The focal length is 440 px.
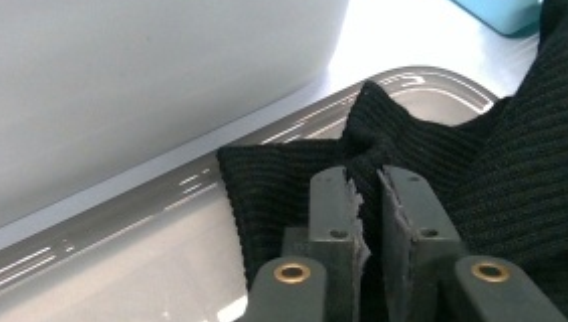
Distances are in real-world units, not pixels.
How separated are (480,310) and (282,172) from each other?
72mm

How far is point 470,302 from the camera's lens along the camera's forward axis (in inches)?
2.36

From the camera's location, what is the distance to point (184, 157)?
151 mm

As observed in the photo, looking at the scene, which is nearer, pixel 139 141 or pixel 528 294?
pixel 528 294

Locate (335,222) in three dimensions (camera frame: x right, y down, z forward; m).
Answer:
(0.009, 0.011, 0.078)

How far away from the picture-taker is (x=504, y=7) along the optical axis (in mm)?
193

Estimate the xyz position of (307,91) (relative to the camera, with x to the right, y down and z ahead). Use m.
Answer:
(0.009, -0.027, 0.173)

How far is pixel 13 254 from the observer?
129 mm

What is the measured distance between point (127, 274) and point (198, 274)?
20mm

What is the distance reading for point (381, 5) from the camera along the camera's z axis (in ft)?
0.695

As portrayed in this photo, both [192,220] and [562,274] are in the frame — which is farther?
[192,220]

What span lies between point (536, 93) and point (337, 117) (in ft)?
0.230

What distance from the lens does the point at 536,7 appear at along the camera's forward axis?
0.623 ft

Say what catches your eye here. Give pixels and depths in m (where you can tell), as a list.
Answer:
- white organiser wall (93, 59): 0.106 m
- black sock (536, 180): 0.097 m
- clear tray (142, 240)

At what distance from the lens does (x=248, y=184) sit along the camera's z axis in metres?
0.118

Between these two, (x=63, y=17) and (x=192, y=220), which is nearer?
(x=63, y=17)

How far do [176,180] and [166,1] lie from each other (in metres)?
0.059

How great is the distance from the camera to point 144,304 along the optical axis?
0.403ft
